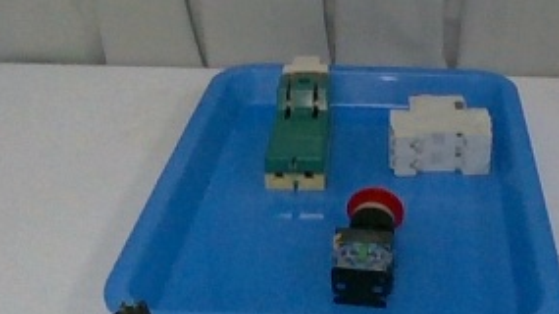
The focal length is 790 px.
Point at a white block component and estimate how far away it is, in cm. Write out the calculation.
Pixel: (436, 132)
Endpoints: (391, 135), (491, 135)
Apparent size = 491 - 391 = 100 px
Actual size ≈ 7.5 cm
Depth = focal length · actual size / apparent size = 790 · 7.5 / 100 = 59.2 cm
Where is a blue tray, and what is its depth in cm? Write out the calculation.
Pixel: (226, 256)
Endpoints: (149, 198), (547, 212)
Apparent size = √((547 - 149)² + (212 - 198)²) = 398 px
Actual size ≈ 25.8 cm
Depth = focal length · actual size / apparent size = 790 · 25.8 / 398 = 51.2 cm
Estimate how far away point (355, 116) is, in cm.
67.8
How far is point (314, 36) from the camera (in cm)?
72.1
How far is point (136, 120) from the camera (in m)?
0.667
